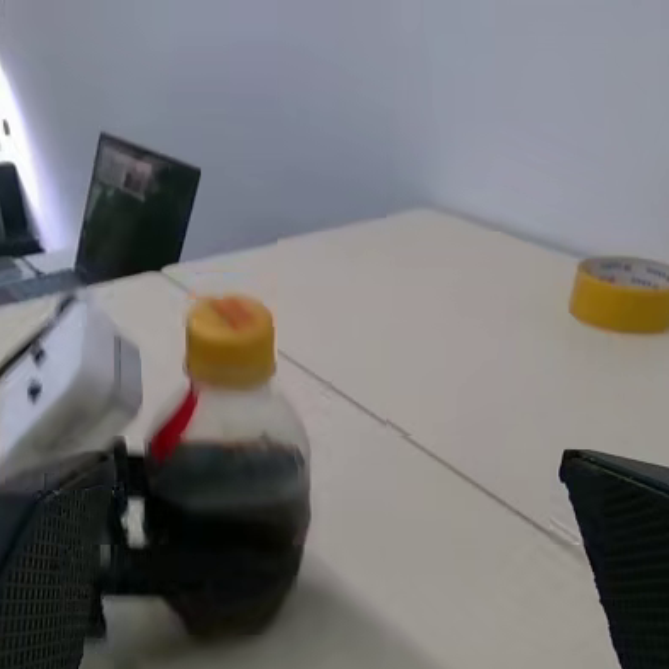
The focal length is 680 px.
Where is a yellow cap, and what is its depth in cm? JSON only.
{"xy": [230, 331], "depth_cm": 22.6}
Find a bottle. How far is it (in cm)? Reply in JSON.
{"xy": [218, 424], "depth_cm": 23.8}
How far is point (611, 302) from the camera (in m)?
0.546
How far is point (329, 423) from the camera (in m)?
0.445
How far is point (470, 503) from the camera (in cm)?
37.6
